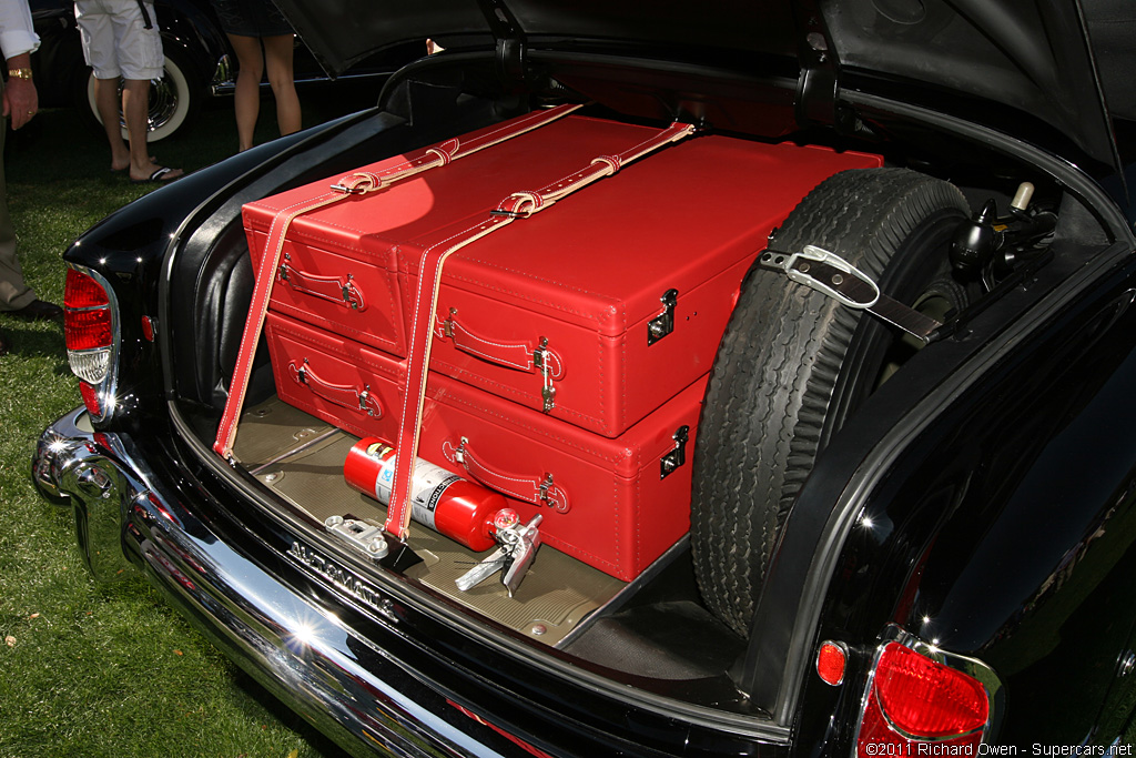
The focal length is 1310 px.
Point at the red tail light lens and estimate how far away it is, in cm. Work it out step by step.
Pixel: (89, 336)
Endpoints: (82, 271), (98, 417)
Apparent span = sqrt((98 - 82)^2 + (417 - 271)^2) = 147 px
Real span: about 24.0 cm
Depth = focal length * real span / apparent span = 1310 * 24.0 / 147 = 213.9 cm
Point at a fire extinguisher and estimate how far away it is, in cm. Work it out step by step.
Pixel: (429, 493)
Endpoints: (347, 455), (495, 529)
Apparent span = sqrt((495 - 347)^2 + (529 - 455)^2) = 165 px
Real span: about 25.0 cm
Depth = focal length * real span / apparent span = 1310 * 25.0 / 165 = 198.5 cm
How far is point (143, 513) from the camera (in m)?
1.975
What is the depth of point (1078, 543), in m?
1.542
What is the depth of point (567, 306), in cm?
179.6
